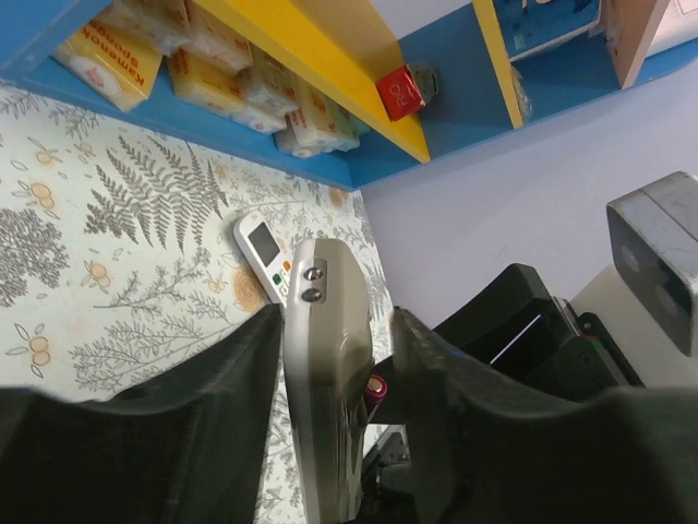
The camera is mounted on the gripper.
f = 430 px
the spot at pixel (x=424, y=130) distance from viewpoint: 64.6 centimetres
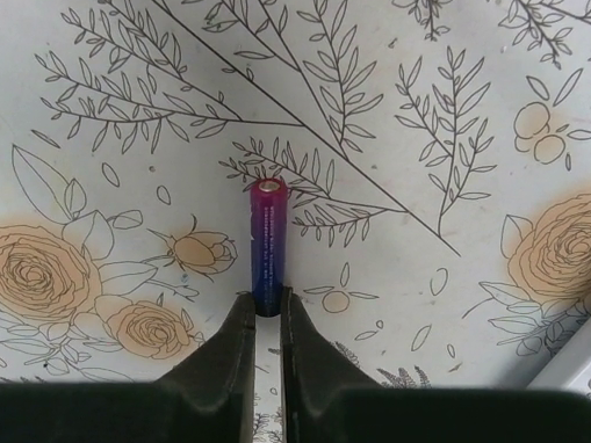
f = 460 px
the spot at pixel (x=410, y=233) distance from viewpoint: 13.8 centimetres
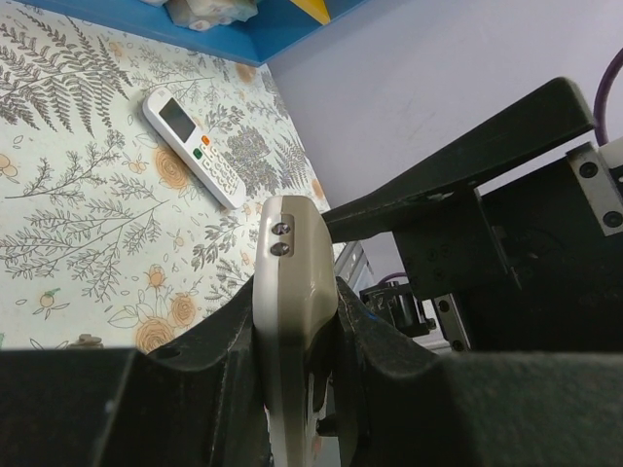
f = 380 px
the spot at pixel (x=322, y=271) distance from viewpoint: 9.8 centimetres
